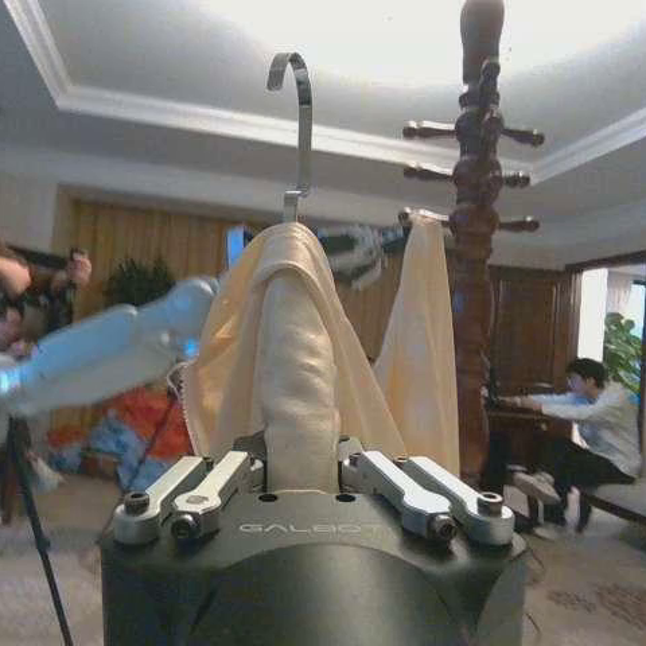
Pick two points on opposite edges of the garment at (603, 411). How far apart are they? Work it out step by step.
Physical span ≈ 41.3 cm
Endpoints: (583, 437), (622, 388)
Apparent span = √((622 − 583)² + (437 − 388)²) = 63 px
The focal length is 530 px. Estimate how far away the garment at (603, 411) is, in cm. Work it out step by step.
Distance from the camera = focal length × physical span ÷ apparent span = 530 × 41.3 ÷ 63 = 347.4 cm
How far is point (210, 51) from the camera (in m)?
2.778
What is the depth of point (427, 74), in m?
2.838
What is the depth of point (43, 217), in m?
4.206
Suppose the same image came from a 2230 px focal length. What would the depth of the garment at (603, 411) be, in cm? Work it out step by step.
Distance from the camera = focal length × physical span ÷ apparent span = 2230 × 41.3 ÷ 63 = 1461.9 cm
